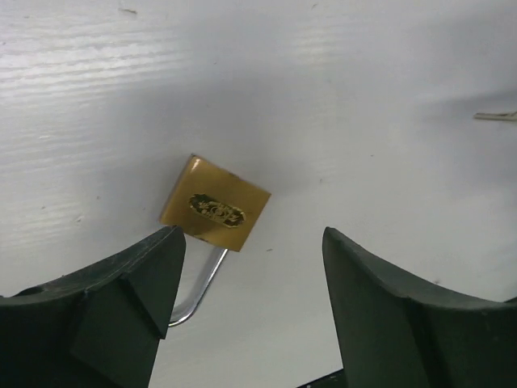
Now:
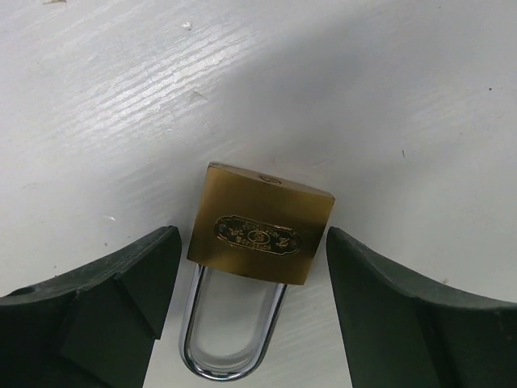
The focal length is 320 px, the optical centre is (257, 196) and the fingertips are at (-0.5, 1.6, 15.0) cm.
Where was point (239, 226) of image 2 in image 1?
[206, 202]
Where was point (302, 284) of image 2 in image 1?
[238, 251]
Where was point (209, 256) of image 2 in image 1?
[180, 221]
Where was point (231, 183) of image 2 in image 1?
[208, 170]
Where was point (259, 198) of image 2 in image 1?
[225, 184]
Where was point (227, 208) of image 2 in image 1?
[202, 186]
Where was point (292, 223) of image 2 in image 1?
[242, 205]
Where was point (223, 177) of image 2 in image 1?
[203, 165]
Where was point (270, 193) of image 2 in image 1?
[232, 182]
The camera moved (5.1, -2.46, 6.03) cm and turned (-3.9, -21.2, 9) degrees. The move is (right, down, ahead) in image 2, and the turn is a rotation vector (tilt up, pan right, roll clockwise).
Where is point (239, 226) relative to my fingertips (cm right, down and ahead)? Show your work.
Match in image 1: (206, 202)
Lens distortion: small
Without the rotation = (206, 202) rotated by (3.9, 21.2, -9) degrees = (325, 179)
Shift in x = 325 - 239 = 86 px
Pixels from centre = 325 - 257 = 68 px
Depth = (focal length × move right - pixels from centre × move ahead) / shift = (320 × 5.1 - 68 × 6.03) / 86 = (1632 - 410.04) / 86 = 1221.96 / 86 = 14.2 cm
Right of the camera = (x - centre x) × depth / focal length = (239 - 257) × 14.2 / 320 = -0.8 cm
Down from the camera = (y - centre y) × depth / focal length = (226 - 196) × 14.2 / 320 = 1.3 cm
Offset = (right, down, depth) - fingertips = (-0.8, 1.3, 14.2) - (-0.5, 1.6, 15.0) = (-0.3, -0.3, -0.8) cm
Between the fingers? yes
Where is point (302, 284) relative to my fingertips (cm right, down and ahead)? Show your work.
Match in image 1: (238, 251)
Lens distortion: small
Without the rotation = (238, 251) rotated by (3.9, 21.2, -9) degrees = (367, 224)
Shift in x = 367 - 302 = 65 px
Pixels from centre = 367 - 257 = 110 px
Depth = (focal length × move right - pixels from centre × move ahead) / shift = (320 × 5.1 - 110 × 6.03) / 65 = (1632 - 663.3) / 65 = 968.7 / 65 = 14.9 cm
Right of the camera = (x - centre x) × depth / focal length = (302 - 257) × 14.9 / 320 = 2.1 cm
Down from the camera = (y - centre y) × depth / focal length = (284 - 196) × 14.9 / 320 = 4.1 cm
Offset = (right, down, depth) - fingertips = (2.1, 4.1, 14.9) - (-0.5, 1.6, 15.0) = (2.6, 2.5, -0.1) cm
Between the fingers? maybe
